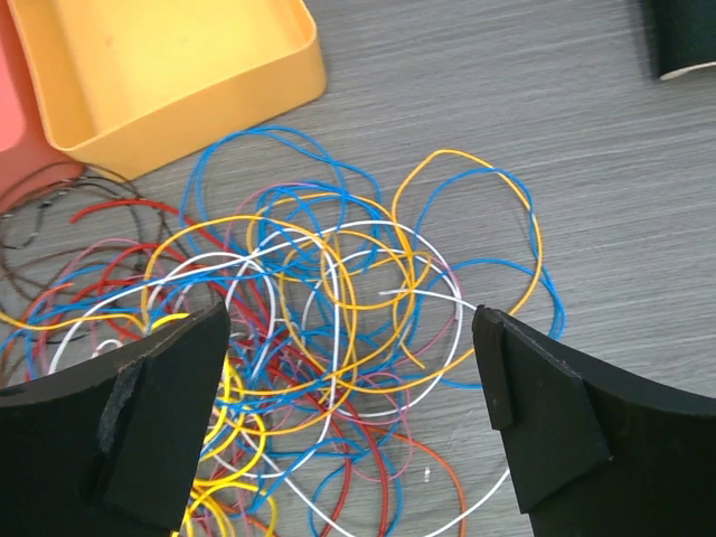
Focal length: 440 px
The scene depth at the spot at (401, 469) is twenty-seven centimetres.
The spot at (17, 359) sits thirty centimetres from the camera.
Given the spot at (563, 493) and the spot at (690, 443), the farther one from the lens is the spot at (563, 493).
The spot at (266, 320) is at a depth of twenty-nine centimetres.
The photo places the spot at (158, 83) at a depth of thirty-four centimetres.
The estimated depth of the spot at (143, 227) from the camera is thirty-two centimetres.
